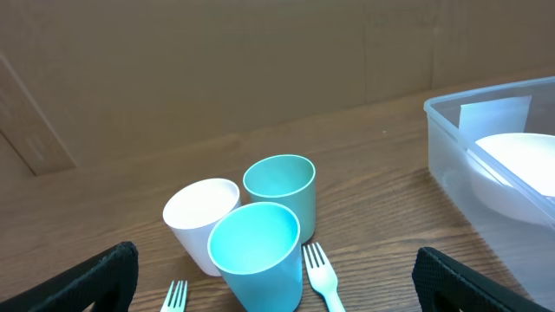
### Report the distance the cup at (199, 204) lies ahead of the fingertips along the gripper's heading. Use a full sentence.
The fingertips would come level with the cup at (199, 204) after a forward move of 17.7 centimeters.

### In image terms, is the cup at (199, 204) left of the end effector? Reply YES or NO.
YES

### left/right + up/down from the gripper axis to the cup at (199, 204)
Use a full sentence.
The in-plane displacement from the gripper axis to the cup at (199, 204) amounts to 8.4 centimeters left and 10.7 centimeters down.

